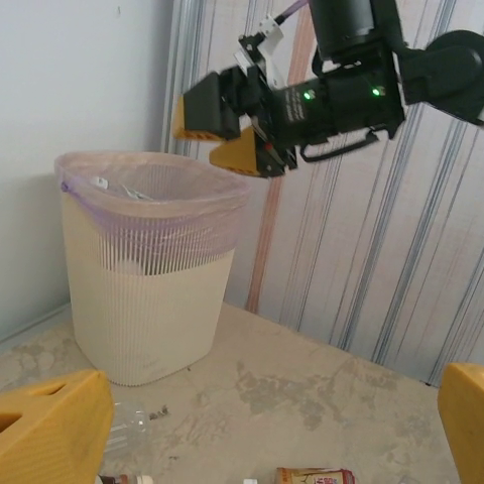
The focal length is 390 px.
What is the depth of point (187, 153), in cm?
87.2
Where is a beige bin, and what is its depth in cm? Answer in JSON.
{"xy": [152, 219], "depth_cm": 46.8}
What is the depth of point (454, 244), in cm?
70.1
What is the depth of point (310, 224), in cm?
80.2
